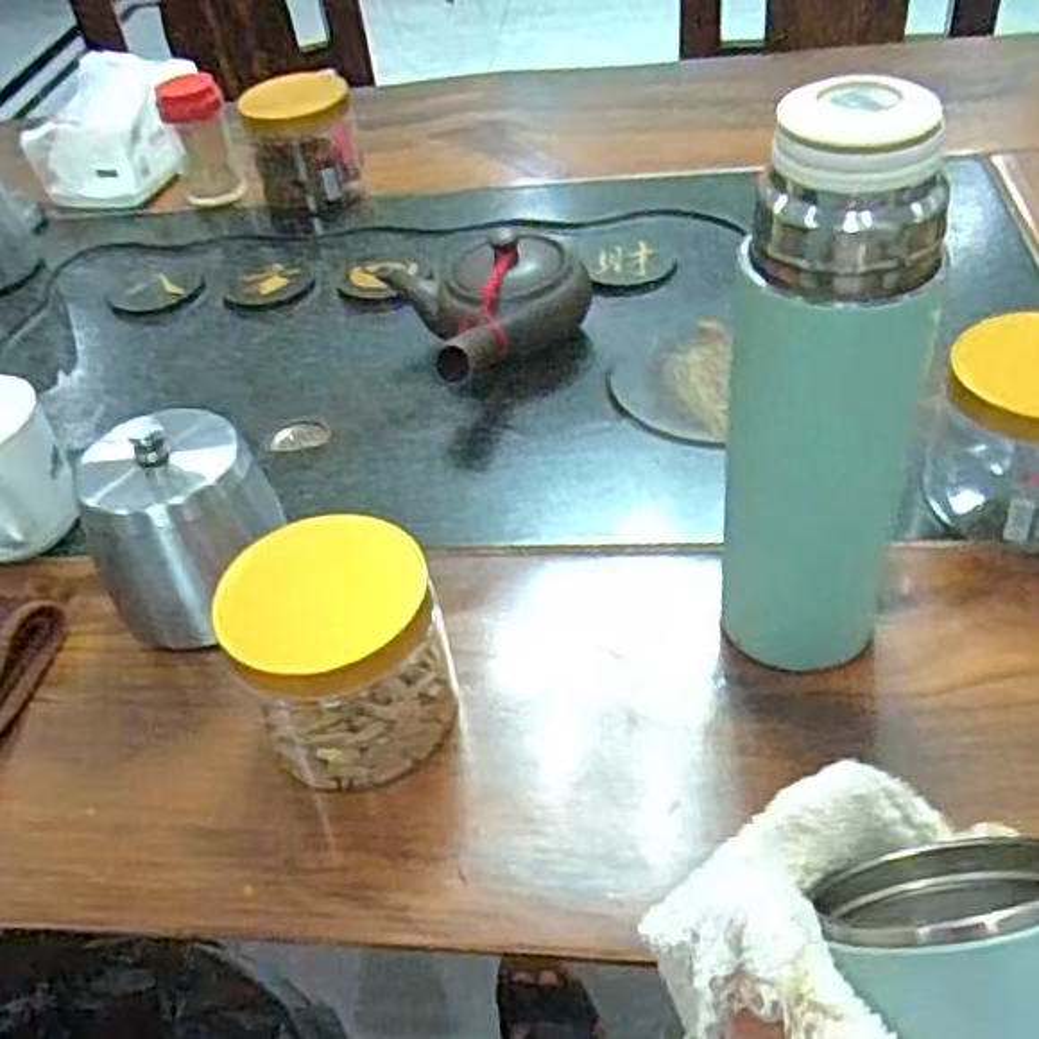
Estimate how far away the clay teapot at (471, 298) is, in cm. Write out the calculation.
Opposite edges: (424, 324), (582, 260)
Real size: about 10.4 cm
Size in pixels = sqrt((582 - 424)^2 + (324 - 260)^2) = 170 px
Focal length: about 1030 px
Depth = focal length * real size / size in pixels = 1030 * 10.4 / 170 = 63.0 cm
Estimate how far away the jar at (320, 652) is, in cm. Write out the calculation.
Opposite edges: (334, 514), (334, 791)
Real size: about 11.4 cm
Size in pixels = 791 - 514 = 277 px
Depth = focal length * real size / size in pixels = 1030 * 11.4 / 277 = 42.4 cm
